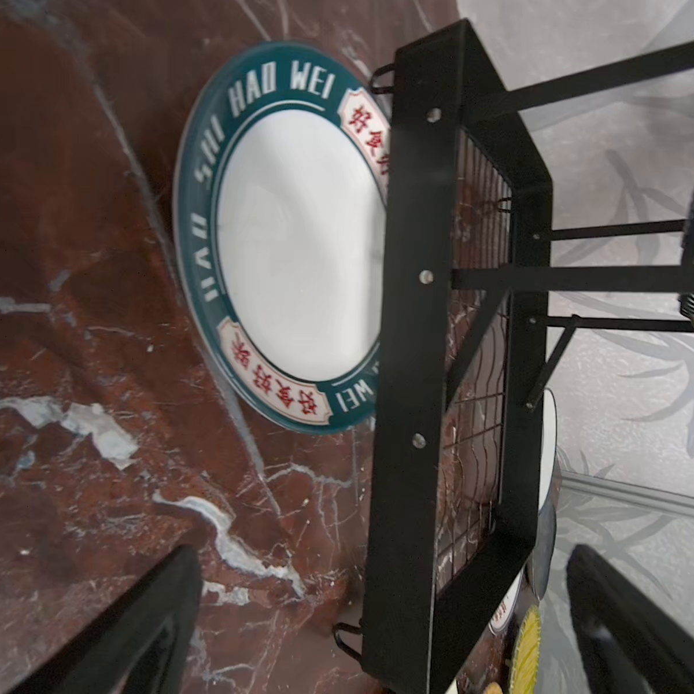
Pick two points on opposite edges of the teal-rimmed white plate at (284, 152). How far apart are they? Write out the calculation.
Physical span ≈ 17.3 cm
Opposite edges: (268, 418), (288, 41)
Span in pixels = sqrt((288 - 268)^2 + (418 - 41)^2) = 378 px
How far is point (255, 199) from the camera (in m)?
0.198
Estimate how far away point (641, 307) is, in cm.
59.4
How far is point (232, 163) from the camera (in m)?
0.183
